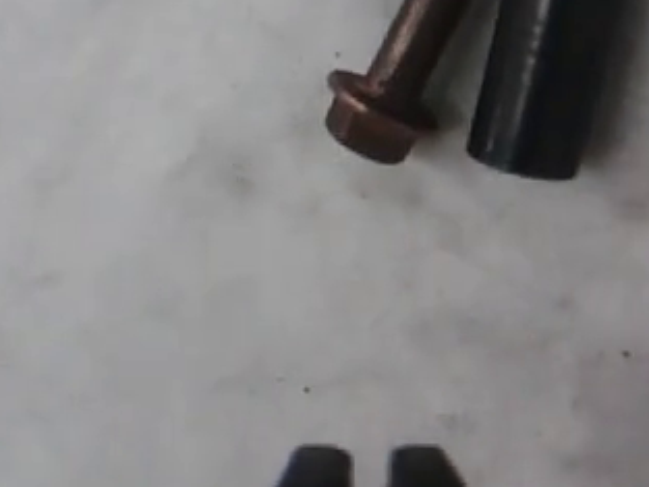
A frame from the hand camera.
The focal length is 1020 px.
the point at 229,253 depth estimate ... 20.6 centimeters.
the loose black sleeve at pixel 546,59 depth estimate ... 14.8 centimeters.
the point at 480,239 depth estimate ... 17.4 centimeters.
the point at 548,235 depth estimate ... 16.7 centimeters.
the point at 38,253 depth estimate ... 23.8 centimeters.
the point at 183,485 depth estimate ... 22.3 centimeters.
